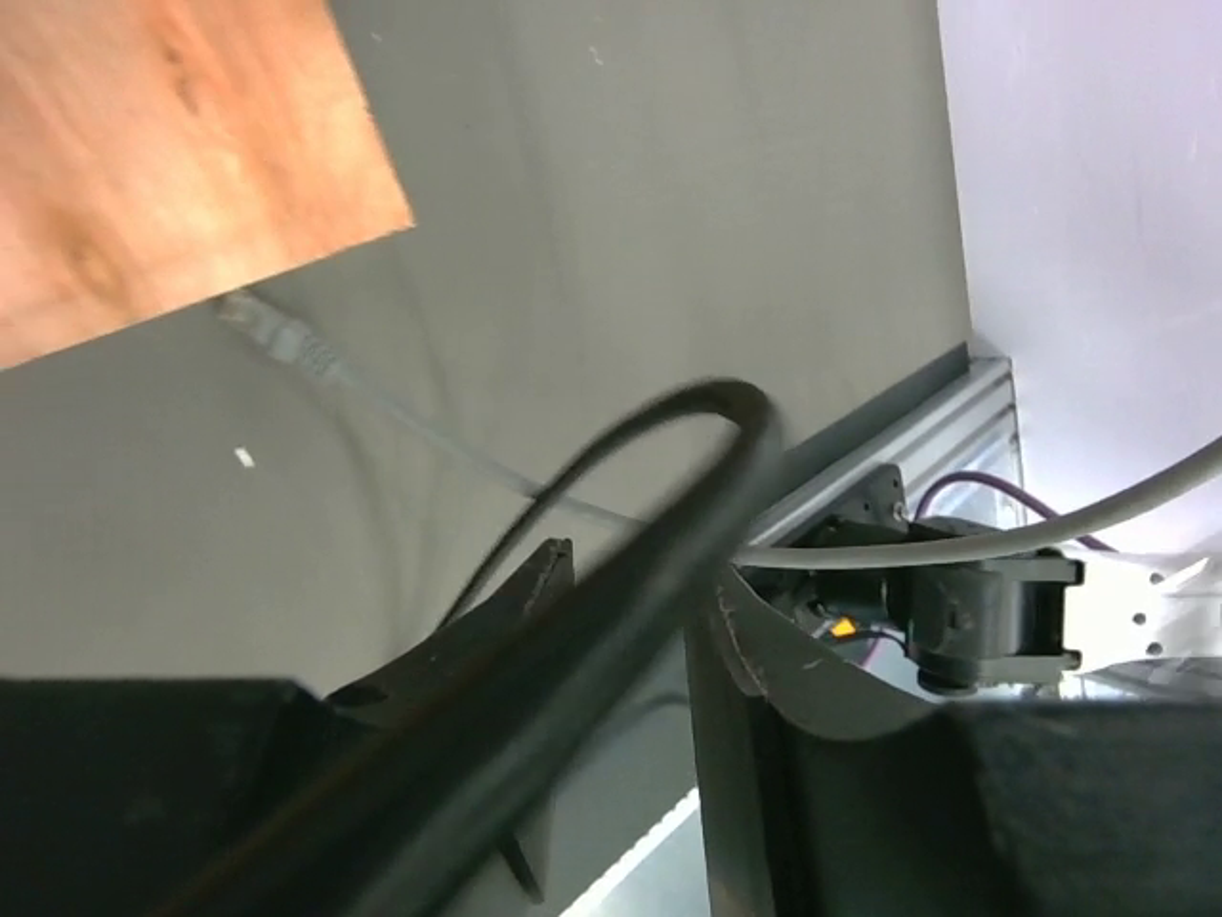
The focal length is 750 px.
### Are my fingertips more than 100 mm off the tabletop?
yes

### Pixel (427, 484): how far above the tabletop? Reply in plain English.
Its height is 0 mm.

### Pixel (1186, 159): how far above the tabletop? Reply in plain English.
Its height is 139 mm.

